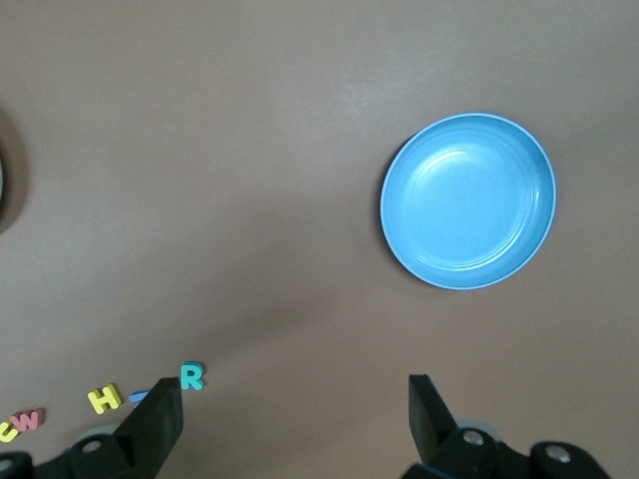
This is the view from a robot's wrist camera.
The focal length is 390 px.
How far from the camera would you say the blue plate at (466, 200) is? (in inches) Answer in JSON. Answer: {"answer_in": 17.7}
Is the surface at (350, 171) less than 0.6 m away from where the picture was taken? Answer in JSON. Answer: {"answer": true}
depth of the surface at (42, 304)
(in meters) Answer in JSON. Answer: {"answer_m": 0.469}
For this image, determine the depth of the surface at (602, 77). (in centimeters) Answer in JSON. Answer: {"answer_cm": 43.1}
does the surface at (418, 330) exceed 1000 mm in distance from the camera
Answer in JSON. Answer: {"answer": false}
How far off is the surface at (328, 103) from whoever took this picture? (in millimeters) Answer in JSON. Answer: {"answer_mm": 431}
